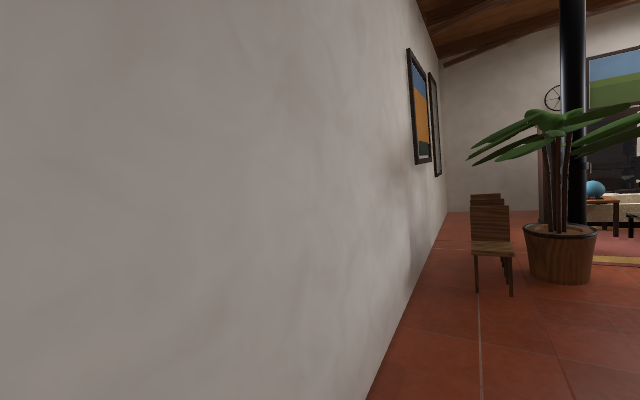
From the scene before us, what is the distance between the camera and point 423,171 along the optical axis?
4360mm

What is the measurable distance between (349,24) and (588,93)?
702.1 centimetres

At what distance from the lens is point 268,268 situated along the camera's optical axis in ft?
3.446

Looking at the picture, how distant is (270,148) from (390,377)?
6.375ft

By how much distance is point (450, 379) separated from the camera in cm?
191.9

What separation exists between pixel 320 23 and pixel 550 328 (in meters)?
3.056

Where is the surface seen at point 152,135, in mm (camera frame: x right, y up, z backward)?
(-437, 168, -692)

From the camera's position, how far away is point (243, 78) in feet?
3.211

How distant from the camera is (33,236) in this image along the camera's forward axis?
1.635ft

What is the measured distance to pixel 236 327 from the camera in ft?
2.955

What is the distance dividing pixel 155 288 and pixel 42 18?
0.619 metres

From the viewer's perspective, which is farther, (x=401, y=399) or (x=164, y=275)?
(x=401, y=399)

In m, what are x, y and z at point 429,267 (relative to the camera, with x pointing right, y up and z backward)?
(1.623, -1.001, -3.926)

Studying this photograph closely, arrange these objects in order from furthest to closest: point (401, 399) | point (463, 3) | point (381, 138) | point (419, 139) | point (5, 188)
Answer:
point (463, 3), point (419, 139), point (381, 138), point (401, 399), point (5, 188)

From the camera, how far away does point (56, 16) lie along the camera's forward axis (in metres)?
0.540

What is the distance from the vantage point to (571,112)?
2923 millimetres

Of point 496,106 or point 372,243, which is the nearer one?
point 372,243

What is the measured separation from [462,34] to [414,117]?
402.7 cm

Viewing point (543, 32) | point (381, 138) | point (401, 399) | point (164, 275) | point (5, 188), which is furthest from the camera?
point (543, 32)

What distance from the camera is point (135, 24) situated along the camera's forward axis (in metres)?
0.668

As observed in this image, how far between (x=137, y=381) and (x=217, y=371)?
24.7 centimetres

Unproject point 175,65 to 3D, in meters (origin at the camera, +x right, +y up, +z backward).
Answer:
(-0.411, 0.383, -0.754)

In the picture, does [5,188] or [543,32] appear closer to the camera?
[5,188]
